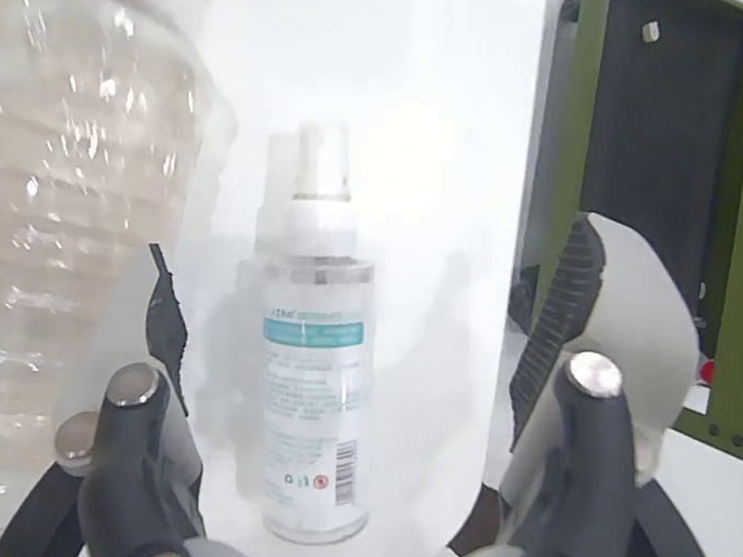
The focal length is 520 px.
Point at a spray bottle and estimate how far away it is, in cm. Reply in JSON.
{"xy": [320, 294], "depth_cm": 16.7}
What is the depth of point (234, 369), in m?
0.20
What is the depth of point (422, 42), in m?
0.21
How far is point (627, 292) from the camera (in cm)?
9.0
